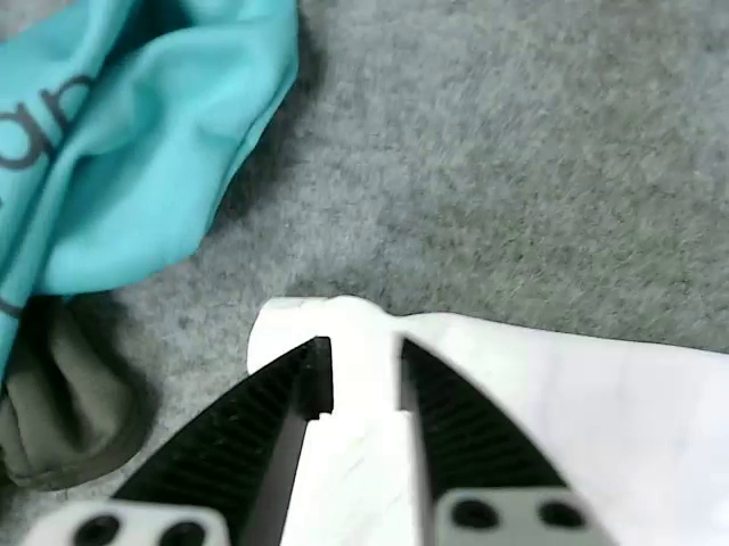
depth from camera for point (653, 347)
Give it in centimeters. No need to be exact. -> Roughly 17 centimeters
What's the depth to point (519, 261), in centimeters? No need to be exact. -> Roughly 17 centimeters
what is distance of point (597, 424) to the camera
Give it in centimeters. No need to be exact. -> Roughly 16 centimeters
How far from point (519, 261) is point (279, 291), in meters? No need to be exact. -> Roughly 0.08 meters
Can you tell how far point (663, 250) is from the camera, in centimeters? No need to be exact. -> Roughly 17 centimeters
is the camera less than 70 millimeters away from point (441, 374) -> No
